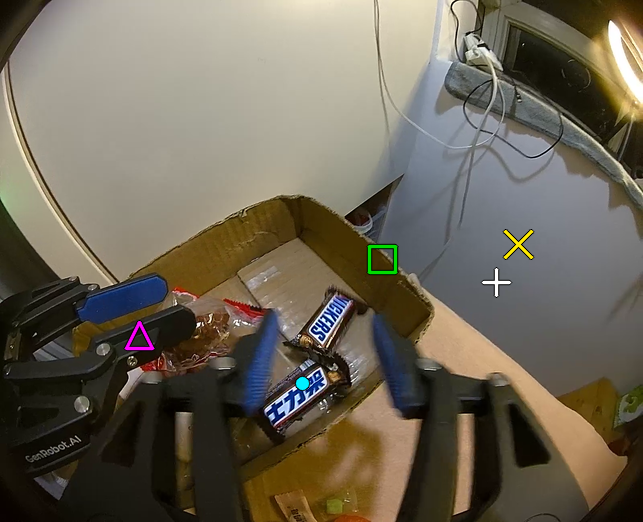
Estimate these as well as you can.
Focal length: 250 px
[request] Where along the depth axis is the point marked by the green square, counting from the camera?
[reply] 180 mm
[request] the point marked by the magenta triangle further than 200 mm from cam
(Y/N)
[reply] N
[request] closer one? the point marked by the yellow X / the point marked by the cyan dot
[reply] the point marked by the cyan dot
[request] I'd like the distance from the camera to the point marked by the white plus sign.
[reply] 537 mm
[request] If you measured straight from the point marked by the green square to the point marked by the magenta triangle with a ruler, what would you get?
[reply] 160 mm
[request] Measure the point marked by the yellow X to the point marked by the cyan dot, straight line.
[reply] 564 mm
